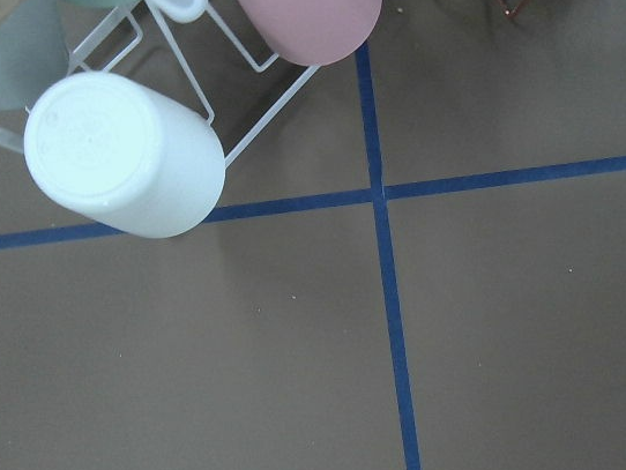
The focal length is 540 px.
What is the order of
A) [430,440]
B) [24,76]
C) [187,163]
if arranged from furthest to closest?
[430,440] > [24,76] > [187,163]

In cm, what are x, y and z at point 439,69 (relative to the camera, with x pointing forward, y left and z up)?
(37.4, -8.9, 11.6)

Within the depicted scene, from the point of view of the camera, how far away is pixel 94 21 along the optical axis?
1.270ft

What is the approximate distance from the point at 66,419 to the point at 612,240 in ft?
1.301

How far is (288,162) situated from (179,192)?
0.457ft

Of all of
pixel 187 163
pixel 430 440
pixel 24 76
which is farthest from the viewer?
pixel 430 440

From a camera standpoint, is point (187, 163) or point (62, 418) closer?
point (187, 163)

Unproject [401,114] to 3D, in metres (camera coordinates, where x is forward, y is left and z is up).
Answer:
(0.374, -0.062, 0.084)

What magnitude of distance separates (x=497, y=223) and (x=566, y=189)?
0.176 ft

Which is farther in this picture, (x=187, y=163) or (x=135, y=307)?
(x=135, y=307)

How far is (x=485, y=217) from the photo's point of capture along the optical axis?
0.368 m

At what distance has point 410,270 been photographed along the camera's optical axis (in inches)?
14.55

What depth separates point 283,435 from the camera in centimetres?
36.9

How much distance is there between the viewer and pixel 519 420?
1.184 ft

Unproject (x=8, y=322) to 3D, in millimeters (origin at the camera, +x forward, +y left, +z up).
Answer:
(383, 212, -61)

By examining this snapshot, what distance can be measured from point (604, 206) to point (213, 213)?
272mm

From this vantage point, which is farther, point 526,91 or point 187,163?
point 526,91

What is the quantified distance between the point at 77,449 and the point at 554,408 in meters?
0.328

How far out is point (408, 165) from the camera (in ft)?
1.223

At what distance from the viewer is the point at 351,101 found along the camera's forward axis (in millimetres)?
377

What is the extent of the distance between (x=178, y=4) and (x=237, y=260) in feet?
0.625

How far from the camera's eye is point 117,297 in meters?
0.379

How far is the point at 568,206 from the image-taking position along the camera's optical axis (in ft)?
1.199
